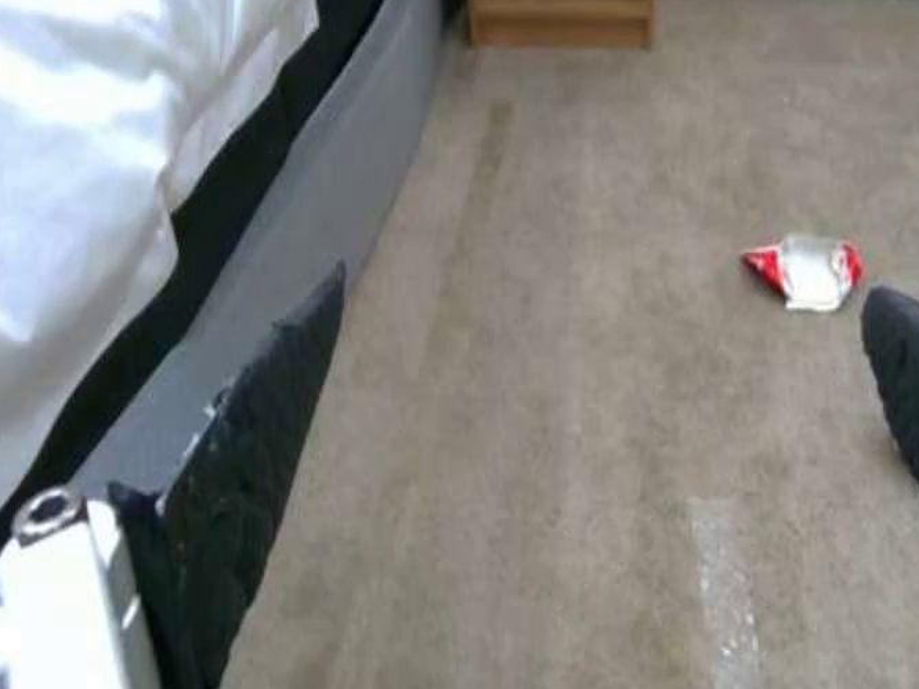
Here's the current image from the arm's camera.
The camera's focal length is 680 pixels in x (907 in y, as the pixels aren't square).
**Question:** The red-and-white wrapper — how long is it? I need it in cm. No need to be exact.
**Answer:** 15

